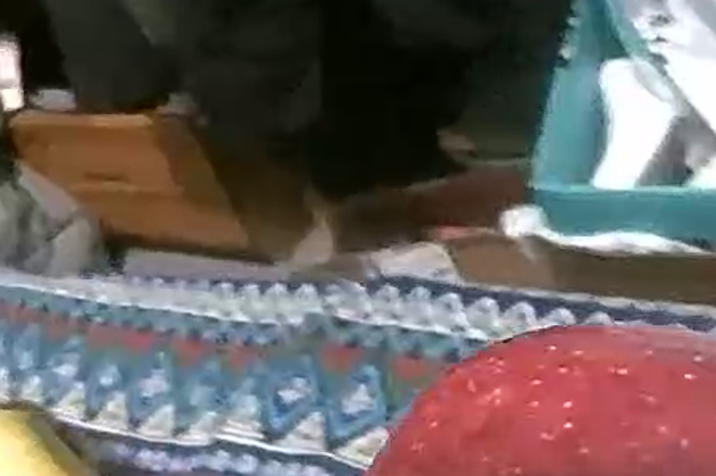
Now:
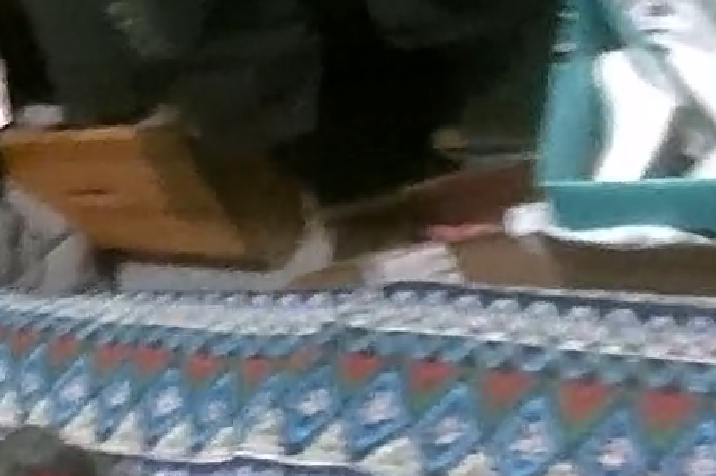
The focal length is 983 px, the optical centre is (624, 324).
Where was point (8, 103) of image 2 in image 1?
[23, 86]
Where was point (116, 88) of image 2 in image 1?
[127, 74]
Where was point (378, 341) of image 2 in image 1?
[362, 334]
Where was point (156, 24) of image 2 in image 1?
[166, 13]
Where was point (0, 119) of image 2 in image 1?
[15, 101]
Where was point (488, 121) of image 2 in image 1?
[493, 123]
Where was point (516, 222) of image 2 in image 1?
[512, 224]
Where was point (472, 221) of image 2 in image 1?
[472, 222]
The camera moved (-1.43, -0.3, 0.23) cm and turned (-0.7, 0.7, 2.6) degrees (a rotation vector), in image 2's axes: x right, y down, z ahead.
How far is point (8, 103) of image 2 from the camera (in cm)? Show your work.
Match in image 1: (23, 86)
Lens distortion: too large to triangulate
Depth by eye ≈ 99.1 cm
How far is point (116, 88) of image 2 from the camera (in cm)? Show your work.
Match in image 1: (127, 74)
Lens distortion: too large to triangulate
Depth by eye ≈ 71.4 cm
